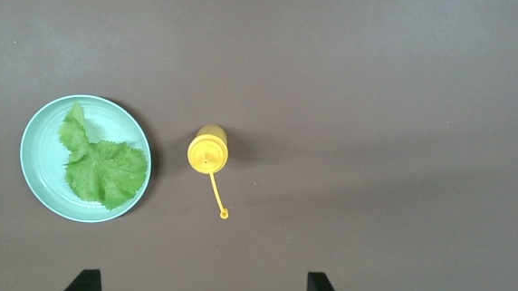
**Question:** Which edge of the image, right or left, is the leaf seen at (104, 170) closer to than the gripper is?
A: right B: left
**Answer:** B: left

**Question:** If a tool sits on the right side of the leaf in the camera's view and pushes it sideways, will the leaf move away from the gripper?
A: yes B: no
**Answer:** A: yes

